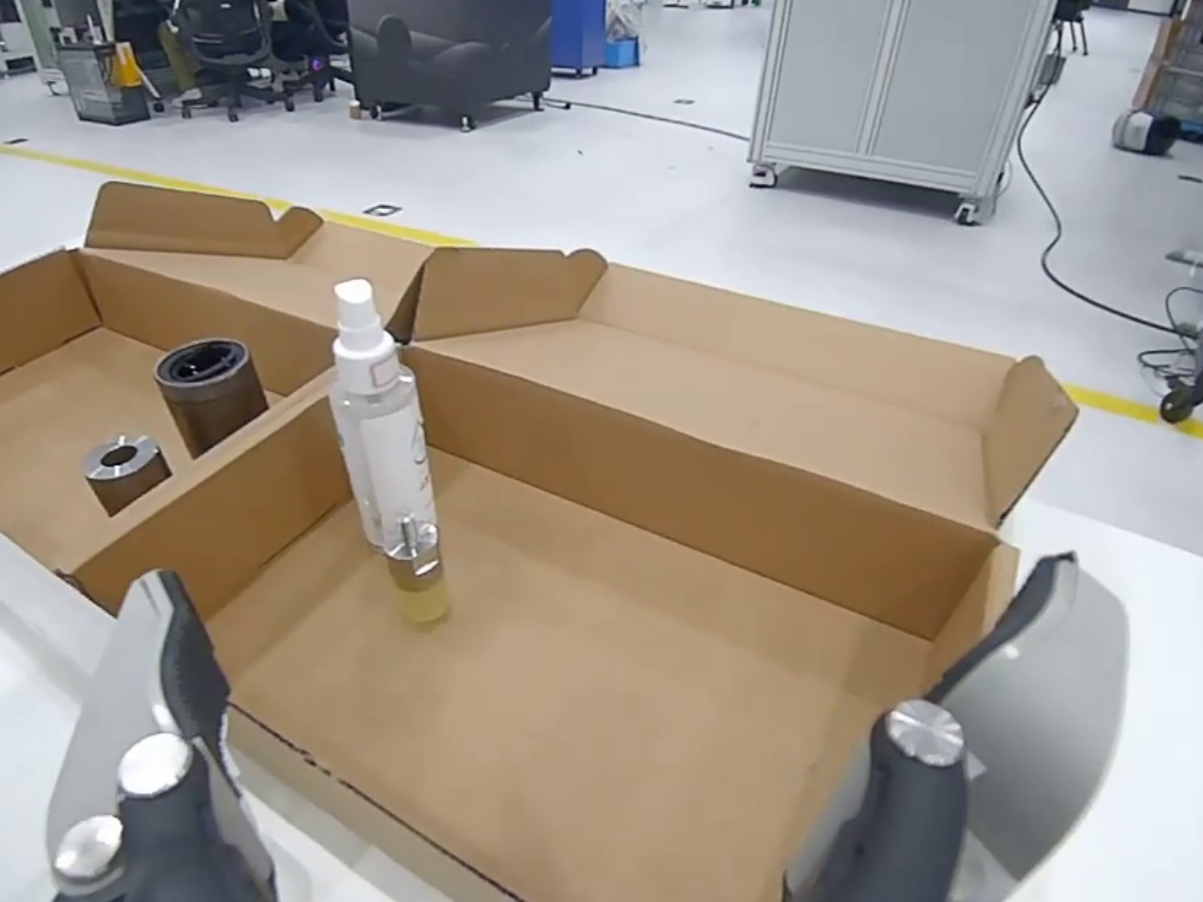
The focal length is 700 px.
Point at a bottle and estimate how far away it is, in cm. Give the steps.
Pixel: (376, 438)
Edges: (344, 282), (403, 518)
Span in the image = √((403 − 344)² + (518 − 282)²) = 243 px
Physical span ≈ 11.6 cm
Distance = focal length × physical span / span in the image = 700 × 11.6 / 243 = 33.4 cm
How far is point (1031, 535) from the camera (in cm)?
37.8
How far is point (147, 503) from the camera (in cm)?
30.6
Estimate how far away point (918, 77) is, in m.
2.459
